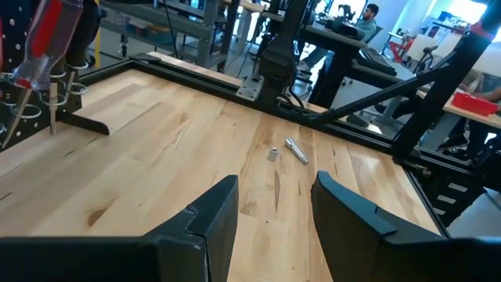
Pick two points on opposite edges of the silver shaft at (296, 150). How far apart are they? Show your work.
Physical span ≈ 6.9 cm
Edge pixels: (286, 138), (306, 163)
Span in pixels = √((306 - 286)² + (163 - 138)²) = 32 px
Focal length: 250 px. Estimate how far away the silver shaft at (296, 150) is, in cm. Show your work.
Depth = focal length × physical span / span in pixels = 250 × 6.9 / 32 = 53.9 cm
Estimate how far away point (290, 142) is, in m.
0.537
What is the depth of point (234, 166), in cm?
43.5
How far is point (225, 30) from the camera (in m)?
2.423
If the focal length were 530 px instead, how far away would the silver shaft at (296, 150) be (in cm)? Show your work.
Depth = focal length × physical span / span in pixels = 530 × 6.9 / 32 = 114.3 cm
